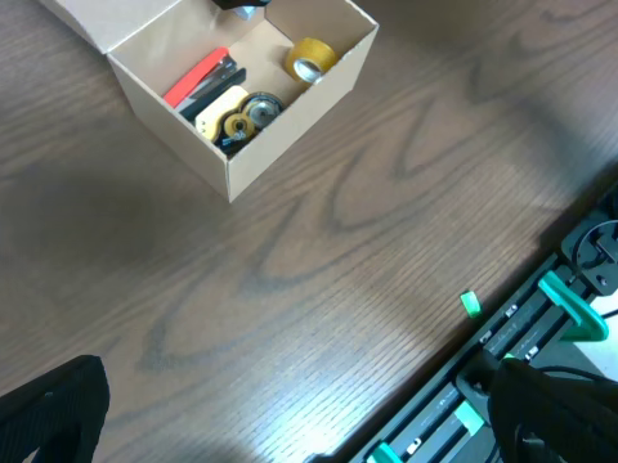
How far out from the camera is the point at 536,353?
15.66 inches

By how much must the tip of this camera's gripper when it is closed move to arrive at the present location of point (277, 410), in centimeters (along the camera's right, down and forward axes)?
(-2.4, 12.5, 27.3)

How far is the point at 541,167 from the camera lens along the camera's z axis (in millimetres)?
476

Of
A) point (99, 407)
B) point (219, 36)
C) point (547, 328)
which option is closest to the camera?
point (99, 407)

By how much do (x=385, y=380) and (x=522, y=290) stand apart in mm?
160

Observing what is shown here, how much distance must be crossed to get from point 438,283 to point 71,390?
38.4cm

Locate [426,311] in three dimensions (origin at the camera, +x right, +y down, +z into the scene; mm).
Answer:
(115, 79, 412)

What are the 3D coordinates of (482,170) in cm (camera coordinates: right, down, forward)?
(18.9, -6.7, 46.4)

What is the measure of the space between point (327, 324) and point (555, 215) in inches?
11.06

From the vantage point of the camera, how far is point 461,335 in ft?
1.348

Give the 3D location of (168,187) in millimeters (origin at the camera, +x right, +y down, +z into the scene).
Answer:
(-139, -44, 406)

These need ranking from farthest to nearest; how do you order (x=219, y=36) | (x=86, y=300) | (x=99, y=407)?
(x=219, y=36) > (x=86, y=300) > (x=99, y=407)

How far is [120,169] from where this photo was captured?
1.325 ft

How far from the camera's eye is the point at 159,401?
0.356m

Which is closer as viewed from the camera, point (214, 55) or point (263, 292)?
point (263, 292)

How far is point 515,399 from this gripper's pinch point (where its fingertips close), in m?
0.047

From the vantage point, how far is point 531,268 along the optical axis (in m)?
0.441

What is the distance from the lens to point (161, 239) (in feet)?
1.285

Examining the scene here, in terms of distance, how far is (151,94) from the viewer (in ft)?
1.054

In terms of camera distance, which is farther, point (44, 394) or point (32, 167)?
point (32, 167)

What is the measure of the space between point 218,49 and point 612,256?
456mm

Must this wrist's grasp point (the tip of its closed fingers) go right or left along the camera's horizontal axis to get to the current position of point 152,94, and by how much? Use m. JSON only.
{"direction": "left", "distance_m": 0.118}

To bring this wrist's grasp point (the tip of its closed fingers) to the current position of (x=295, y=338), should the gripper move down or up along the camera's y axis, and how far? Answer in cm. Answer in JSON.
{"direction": "down", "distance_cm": 6.6}

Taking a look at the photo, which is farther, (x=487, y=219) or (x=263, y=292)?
(x=487, y=219)

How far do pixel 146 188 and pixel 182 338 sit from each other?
5.87 inches

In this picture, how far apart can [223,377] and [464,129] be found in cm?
36.6

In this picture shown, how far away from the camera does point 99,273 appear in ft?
1.233
